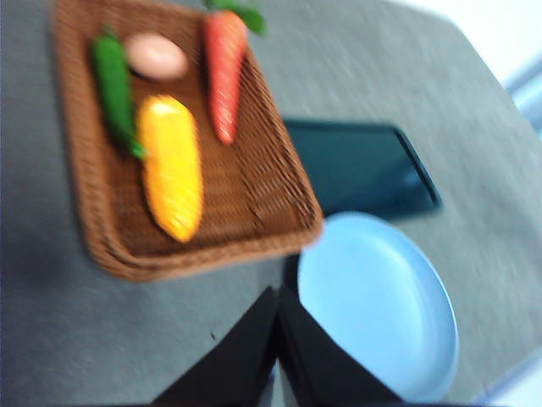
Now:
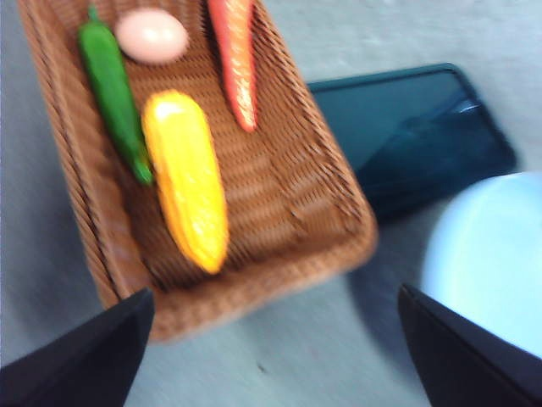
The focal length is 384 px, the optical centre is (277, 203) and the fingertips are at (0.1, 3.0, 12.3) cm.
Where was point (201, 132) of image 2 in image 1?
[189, 130]
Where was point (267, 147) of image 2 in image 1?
[239, 158]
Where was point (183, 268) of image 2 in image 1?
[154, 240]
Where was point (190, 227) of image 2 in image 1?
[169, 201]
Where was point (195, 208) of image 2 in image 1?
[177, 186]
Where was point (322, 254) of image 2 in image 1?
[279, 237]
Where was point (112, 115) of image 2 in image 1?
[112, 108]
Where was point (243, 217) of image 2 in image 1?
[212, 209]
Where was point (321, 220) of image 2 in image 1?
[279, 218]
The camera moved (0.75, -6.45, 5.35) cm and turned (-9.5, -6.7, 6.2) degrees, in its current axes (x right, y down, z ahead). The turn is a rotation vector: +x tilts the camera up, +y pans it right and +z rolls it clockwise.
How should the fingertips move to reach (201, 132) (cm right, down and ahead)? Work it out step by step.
Match in image 1: (189, 130)
Lens distortion: small
Corrected for the turn = (189, 130) rotated by (9.5, 6.7, -6.2) degrees = (221, 72)
Parallax in y = 72 - 132 = -60 px
Pixels from centre = 72 - 203 = -131 px
Depth = (focal length * move down - pixels from centre * move ahead) / parallax = (384 * (-6.45) - (-131) * 5.35) / (-60) = (-2476.8 - (-700.85)) / (-60) = -1775.95 / (-60) = 29.6 cm
Right of the camera = (x - centre x) * depth / focal length = (201 - 277) * 29.6 / 384 = -5.9 cm
Down from the camera = (y - centre y) * depth / focal length = (132 - 203) * 29.6 / 384 = -5.5 cm
Offset = (right, down, depth) - fingertips = (-5.9, -5.5, 29.6) - (0.1, 3.0, 12.3) = (-6.0, -8.5, 17.3) cm
Between the fingers? no
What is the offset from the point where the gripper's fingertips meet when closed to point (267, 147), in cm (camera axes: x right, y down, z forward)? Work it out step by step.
Match in image 1: (239, 158)
Lens distortion: small
Corrected for the turn = (239, 158) rotated by (9.5, 6.7, -6.2) degrees = (275, 94)
Parallax in y = 94 - 147 = -53 px
Pixels from centre = 94 - 203 = -109 px
Depth = (focal length * move down - pixels from centre * move ahead) / parallax = (384 * (-6.45) - (-109) * 5.35) / (-53) = (-2476.8 - (-583.15)) / (-53) = -1893.65 / (-53) = 35.7 cm
Right of the camera = (x - centre x) * depth / focal length = (267 - 277) * 35.7 / 384 = -0.9 cm
Down from the camera = (y - centre y) * depth / focal length = (147 - 203) * 35.7 / 384 = -5.2 cm
Offset = (right, down, depth) - fingertips = (-0.9, -5.2, 35.7) - (0.1, 3.0, 12.3) = (-1.0, -8.2, 23.4) cm
Between the fingers? no
